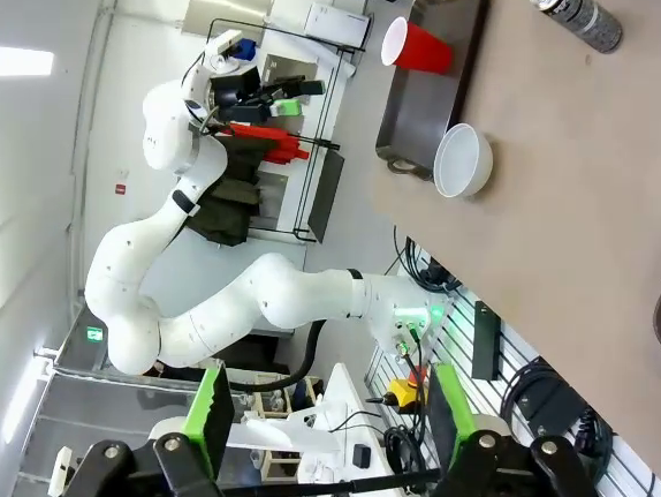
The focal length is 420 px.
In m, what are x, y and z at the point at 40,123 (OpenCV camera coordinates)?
(-2.321, -1.022, 2.689)

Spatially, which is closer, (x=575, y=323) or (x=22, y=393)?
(x=575, y=323)

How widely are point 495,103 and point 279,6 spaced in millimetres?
3518

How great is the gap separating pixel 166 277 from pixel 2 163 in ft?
8.02

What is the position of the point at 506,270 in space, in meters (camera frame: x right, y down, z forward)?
(0.241, 0.029, 0.538)

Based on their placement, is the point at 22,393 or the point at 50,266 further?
the point at 50,266

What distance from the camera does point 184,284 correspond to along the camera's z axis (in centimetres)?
452.4

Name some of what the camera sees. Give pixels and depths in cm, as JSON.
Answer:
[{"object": "red cup", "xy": [416, 47], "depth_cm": 66.7}, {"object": "white bowl", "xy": [462, 160], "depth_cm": 63.5}]

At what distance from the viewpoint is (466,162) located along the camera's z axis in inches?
24.87

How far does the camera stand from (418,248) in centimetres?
99.3

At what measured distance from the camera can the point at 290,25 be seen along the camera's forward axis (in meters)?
3.47

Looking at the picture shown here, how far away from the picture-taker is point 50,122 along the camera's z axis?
2.84 m

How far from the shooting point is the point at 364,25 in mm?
3367

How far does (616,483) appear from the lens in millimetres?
416

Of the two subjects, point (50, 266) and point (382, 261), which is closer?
point (382, 261)

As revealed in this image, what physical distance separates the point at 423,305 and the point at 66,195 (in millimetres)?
3736

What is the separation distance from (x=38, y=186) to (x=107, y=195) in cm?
103.0

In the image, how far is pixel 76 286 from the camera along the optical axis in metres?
3.85
